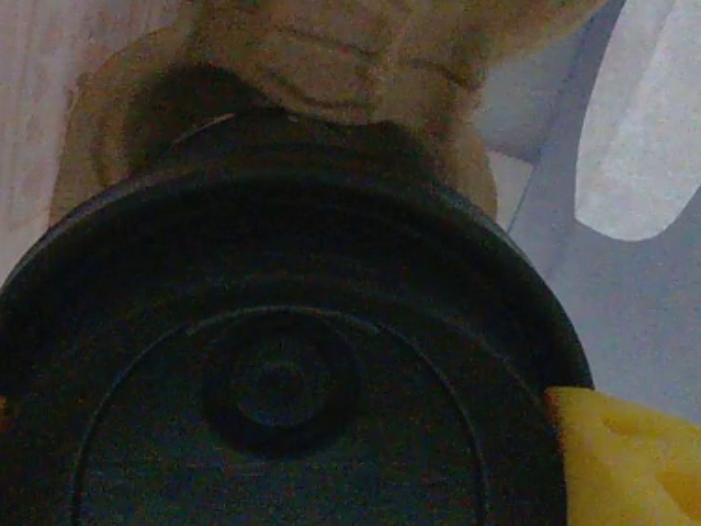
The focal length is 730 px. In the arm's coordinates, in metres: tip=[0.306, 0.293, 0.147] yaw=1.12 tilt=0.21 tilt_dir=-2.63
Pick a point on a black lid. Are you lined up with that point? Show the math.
Black lid: pixel (274, 360)
Going straight down, the gripper lands at: (271, 433)
Offset right in the image ~ 0.003 m
Offset up in the image ~ 0.017 m
Image right, in the arm's axes = (cos(yaw), sin(yaw)) = (cos(1.12), sin(1.12)) = (0.436, 0.900)
Image up, in the arm's axes = (-sin(yaw), cos(yaw)) = (-0.900, 0.436)
Move = offset right * image right + offset up * image up = 0.003 * (0.436, 0.900) + 0.017 * (-0.900, 0.436) = (-0.014, 0.010) m
Target = tip + move = (0.306, 0.293) + (-0.014, 0.010) = (0.292, 0.303) m
Distance to move = sqrt((-0.014)**2 + 0.010**2) = 0.017 m
Lined up (within 0.02 m)? 0.017 < 0.02, so yes
